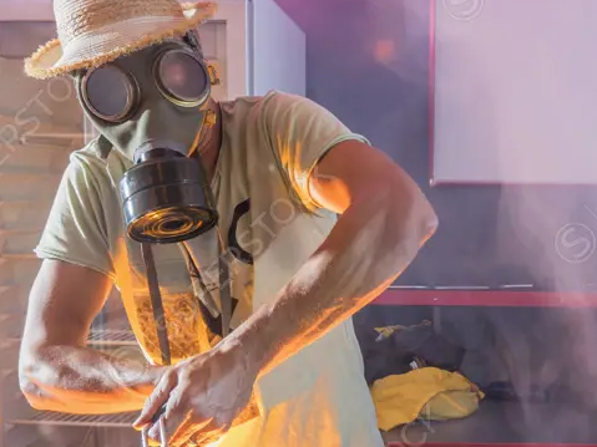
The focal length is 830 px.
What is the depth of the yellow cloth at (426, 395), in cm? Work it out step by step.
Edges: (374, 404), (477, 386)
True span: about 34.0 cm
Span in the image = sqrt((477 - 374)^2 + (404 - 386)^2) = 105 px
Distance from the camera = focal length * true span / span in the image = 830 * 34.0 / 105 = 268.8 cm
